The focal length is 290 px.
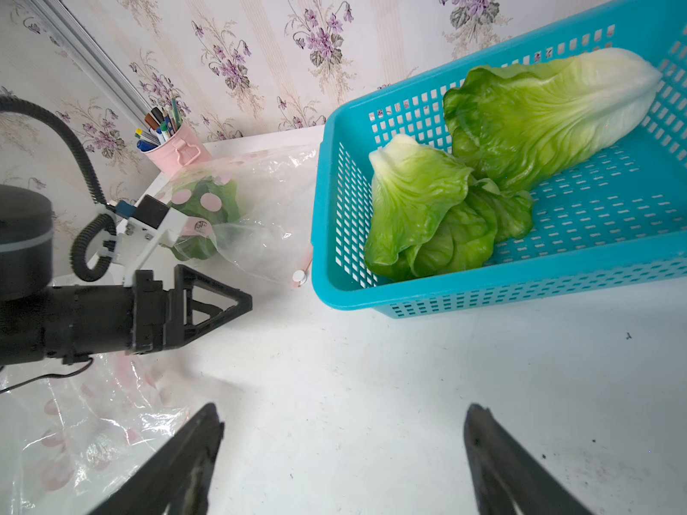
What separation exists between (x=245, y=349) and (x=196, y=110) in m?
0.600

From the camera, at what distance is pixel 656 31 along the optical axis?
0.283m

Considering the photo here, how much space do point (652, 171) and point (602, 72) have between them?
0.333ft

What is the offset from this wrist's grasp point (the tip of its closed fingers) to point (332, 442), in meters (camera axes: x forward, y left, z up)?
(0.160, 0.009, -0.102)

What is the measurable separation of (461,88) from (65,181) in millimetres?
793

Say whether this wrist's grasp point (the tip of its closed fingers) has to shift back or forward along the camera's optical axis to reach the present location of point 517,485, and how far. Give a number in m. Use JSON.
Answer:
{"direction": "back", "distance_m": 0.027}

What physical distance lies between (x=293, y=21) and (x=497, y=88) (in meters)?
0.380

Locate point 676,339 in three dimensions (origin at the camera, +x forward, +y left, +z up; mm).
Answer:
(214, -242, -56)

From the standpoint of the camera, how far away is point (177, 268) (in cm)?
25.6

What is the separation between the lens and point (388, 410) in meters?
0.254

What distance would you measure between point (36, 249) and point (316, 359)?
238 millimetres

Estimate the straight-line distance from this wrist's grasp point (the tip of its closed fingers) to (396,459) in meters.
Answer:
0.176

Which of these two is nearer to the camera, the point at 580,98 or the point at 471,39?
the point at 580,98

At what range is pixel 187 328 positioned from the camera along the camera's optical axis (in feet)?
0.842

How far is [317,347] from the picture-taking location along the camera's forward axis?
0.310 metres

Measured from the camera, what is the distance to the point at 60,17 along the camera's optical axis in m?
0.572

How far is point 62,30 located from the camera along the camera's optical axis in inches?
22.89

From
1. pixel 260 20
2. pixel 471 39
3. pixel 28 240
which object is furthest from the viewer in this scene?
pixel 260 20

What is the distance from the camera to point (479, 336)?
261mm

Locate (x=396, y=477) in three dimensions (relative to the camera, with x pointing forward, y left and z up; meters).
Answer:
(0.227, -0.041, -0.160)

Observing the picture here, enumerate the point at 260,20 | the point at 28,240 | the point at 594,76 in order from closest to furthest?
the point at 28,240
the point at 594,76
the point at 260,20

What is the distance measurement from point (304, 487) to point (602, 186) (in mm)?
385

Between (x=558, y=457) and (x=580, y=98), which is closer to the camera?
(x=558, y=457)

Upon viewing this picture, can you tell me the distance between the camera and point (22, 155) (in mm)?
557

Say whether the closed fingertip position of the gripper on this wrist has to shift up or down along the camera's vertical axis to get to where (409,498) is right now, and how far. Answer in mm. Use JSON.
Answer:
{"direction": "down", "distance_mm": 118}

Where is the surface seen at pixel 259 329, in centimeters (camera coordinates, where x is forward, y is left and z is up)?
(35.0, 10.3, -8.1)

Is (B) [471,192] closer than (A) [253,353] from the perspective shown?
Yes
